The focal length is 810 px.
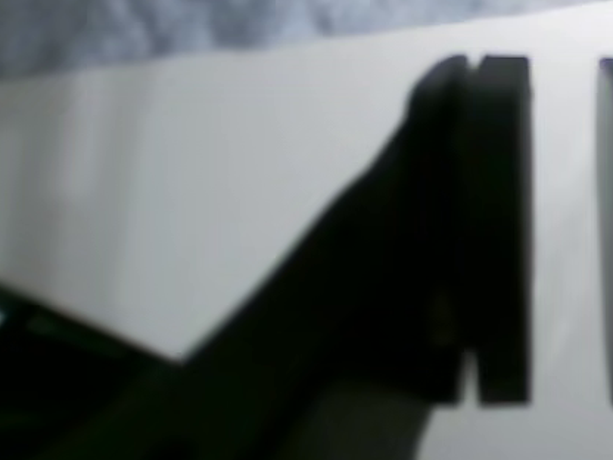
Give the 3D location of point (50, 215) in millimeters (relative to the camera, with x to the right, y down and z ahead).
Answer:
(-52, -4, 200)

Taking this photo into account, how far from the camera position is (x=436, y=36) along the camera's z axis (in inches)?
8.93

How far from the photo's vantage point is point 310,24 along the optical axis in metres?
0.208

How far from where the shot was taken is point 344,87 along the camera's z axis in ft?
0.718

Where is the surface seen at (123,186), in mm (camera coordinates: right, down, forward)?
(-39, -10, 204)

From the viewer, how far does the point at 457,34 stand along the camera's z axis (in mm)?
230

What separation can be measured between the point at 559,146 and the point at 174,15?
135 mm

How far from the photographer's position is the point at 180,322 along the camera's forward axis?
0.224 meters

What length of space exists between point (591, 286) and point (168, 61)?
0.633 ft

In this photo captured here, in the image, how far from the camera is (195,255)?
8.63 inches

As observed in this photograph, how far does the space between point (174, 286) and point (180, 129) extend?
4.0 cm

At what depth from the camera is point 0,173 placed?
192 millimetres

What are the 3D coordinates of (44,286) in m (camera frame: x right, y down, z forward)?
(-0.054, 0.012, 0.206)

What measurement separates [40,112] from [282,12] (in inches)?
2.20

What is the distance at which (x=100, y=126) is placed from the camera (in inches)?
7.74

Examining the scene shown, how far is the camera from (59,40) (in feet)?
0.611
